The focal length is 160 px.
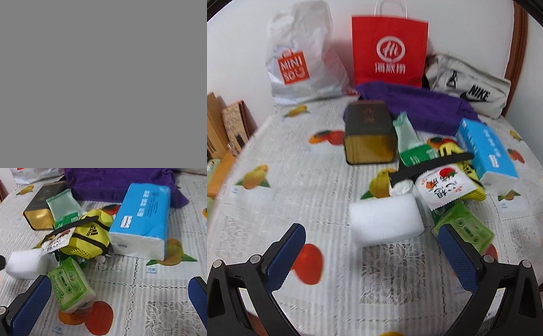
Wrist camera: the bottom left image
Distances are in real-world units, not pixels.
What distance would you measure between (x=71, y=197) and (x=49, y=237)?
4.24 inches

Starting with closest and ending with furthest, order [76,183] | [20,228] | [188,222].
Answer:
1. [188,222]
2. [20,228]
3. [76,183]

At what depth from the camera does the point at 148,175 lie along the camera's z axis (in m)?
0.432

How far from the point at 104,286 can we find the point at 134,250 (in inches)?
2.98

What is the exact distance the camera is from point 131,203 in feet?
0.910

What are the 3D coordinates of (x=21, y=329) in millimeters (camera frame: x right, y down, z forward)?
(-45, 43, 72)

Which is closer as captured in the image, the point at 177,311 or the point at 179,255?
the point at 177,311

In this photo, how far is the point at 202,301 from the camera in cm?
8.3

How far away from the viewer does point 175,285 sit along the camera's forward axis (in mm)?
226

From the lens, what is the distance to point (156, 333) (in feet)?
0.619

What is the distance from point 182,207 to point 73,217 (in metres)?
0.246

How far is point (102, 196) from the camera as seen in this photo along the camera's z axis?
38.7 centimetres

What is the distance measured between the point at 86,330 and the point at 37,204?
27.7 centimetres

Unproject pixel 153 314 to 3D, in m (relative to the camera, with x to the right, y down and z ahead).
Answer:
(0.067, 0.089, 0.208)

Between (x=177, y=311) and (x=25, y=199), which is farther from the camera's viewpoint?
(x=25, y=199)

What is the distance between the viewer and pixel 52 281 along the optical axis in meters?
0.241

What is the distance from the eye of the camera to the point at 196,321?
182 mm

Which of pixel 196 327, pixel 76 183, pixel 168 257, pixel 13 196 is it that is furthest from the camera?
pixel 13 196

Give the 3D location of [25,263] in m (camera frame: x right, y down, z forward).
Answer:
(-0.140, 0.024, 0.267)

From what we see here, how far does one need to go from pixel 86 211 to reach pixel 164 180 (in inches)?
8.91

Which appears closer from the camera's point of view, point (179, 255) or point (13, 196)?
point (179, 255)

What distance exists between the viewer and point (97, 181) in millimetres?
464

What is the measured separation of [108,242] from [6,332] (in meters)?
0.222
